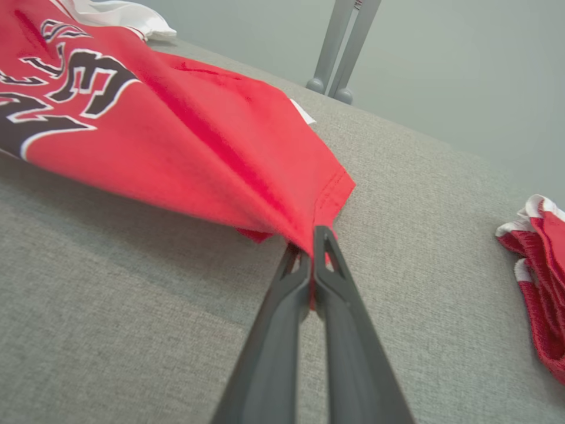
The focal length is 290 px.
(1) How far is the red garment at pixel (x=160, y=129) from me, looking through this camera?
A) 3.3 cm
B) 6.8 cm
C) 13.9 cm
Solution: C)
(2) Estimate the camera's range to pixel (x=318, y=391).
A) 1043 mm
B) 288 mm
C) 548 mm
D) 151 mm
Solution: D)
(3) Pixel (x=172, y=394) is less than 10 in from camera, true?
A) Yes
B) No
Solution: A)
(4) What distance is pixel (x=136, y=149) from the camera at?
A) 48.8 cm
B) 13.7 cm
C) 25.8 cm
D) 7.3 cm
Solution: B)
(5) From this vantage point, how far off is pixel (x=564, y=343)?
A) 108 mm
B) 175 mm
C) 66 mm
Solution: B)
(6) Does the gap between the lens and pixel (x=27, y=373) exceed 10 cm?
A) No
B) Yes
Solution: B)
